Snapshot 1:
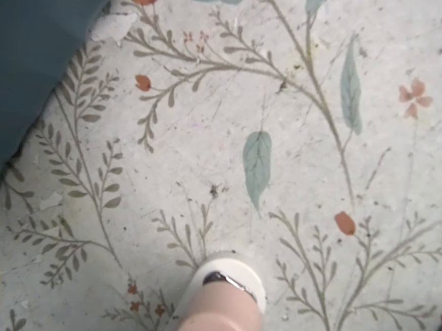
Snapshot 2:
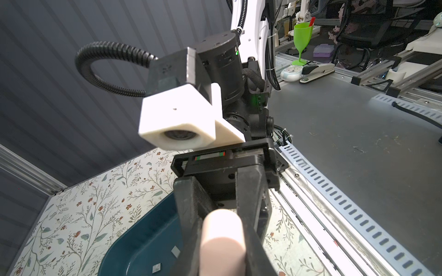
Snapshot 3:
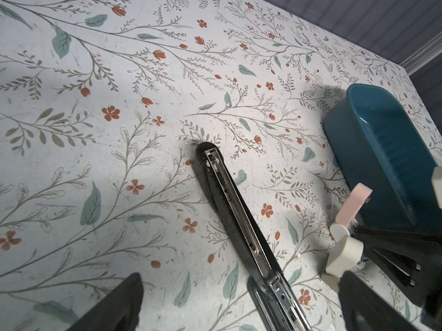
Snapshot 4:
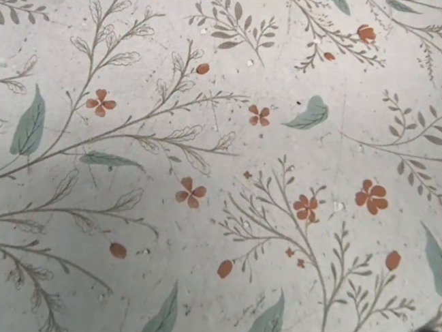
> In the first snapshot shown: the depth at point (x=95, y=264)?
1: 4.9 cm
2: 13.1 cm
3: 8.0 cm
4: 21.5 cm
2
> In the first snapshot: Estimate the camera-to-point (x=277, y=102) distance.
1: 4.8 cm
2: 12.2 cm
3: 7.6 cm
2
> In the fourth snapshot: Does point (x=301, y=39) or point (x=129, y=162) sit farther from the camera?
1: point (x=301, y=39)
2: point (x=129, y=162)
1
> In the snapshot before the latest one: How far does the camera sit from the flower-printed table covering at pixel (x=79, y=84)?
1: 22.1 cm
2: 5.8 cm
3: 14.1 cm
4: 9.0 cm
1
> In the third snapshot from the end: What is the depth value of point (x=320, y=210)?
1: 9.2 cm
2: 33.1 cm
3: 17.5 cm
2
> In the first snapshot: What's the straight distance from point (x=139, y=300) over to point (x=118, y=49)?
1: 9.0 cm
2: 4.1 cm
1
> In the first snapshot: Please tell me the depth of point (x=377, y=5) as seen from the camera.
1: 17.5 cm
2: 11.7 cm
2
